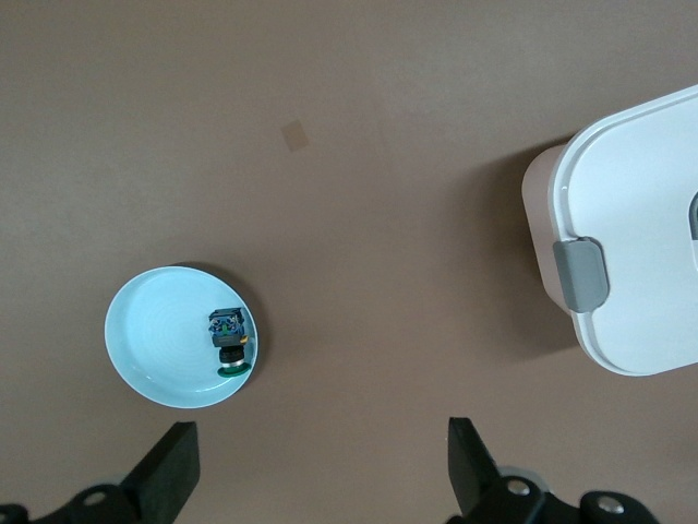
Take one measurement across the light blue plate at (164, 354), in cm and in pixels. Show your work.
Actual size ≈ 17.9 cm
Edges: (181, 268), (181, 407)
Size in the image = 407 - 268 = 139 px
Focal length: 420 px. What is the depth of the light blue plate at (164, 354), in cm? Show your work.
Depth = focal length · actual size / size in the image = 420 · 17.9 / 139 = 54.1 cm
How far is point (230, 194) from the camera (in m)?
0.487
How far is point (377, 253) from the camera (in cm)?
50.4
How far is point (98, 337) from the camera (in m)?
0.527
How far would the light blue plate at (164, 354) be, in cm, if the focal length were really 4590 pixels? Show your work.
Depth = focal length · actual size / size in the image = 4590 · 17.9 / 139 = 591.1 cm
